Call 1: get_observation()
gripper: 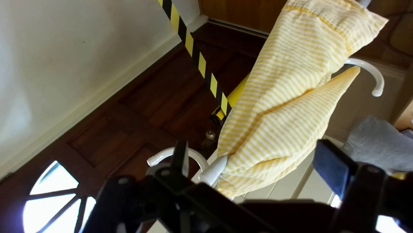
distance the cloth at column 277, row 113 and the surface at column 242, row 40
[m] around 1.67 meters
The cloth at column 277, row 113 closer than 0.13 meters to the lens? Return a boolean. false
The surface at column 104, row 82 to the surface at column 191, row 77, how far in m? around 0.59 meters
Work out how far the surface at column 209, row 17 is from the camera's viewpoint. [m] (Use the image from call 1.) around 2.08 meters
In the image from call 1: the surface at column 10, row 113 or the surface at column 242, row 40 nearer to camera the surface at column 10, row 113
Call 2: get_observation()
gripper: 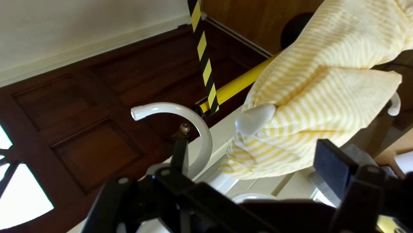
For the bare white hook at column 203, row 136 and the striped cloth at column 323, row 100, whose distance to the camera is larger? the bare white hook
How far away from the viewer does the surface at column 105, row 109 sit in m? around 1.20 meters
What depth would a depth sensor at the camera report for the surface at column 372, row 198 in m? around 0.09 meters
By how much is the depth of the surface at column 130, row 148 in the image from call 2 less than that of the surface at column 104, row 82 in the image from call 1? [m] 0.53 meters
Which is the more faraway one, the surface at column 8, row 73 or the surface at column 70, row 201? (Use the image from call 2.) the surface at column 8, row 73
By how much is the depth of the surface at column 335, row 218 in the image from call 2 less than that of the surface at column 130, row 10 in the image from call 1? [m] 1.46 meters
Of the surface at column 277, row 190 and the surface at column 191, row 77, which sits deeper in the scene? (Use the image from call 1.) the surface at column 191, row 77
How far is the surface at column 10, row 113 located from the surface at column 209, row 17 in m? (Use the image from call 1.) around 1.60 meters
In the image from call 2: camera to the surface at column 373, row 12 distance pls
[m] around 0.31 meters
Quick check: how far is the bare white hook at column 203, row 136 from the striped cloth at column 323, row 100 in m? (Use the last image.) around 0.17 meters
